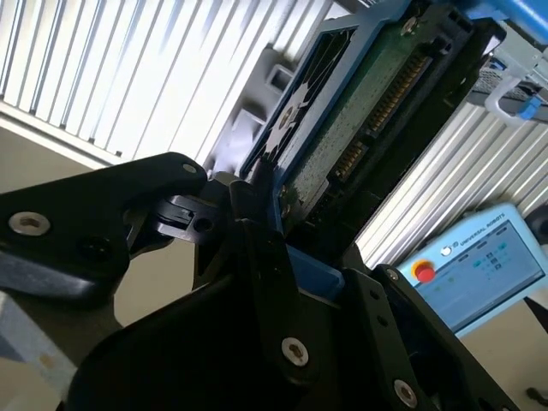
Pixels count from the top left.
the point at 479,16 depth (from camera): 3.8 inches
depth at the point at 484,44: 3.9 inches
the point at 24,389 range from camera: 78.6 inches
the point at 44,125 z distance from camera: 18.8 inches
sensor-to-point at 78,214 distance: 2.9 inches
true distance the point at 479,16 to the point at 24,389: 106.4 inches
the point at 193,304 depth estimate: 3.0 inches
the point at 499,280 z-depth: 23.0 inches
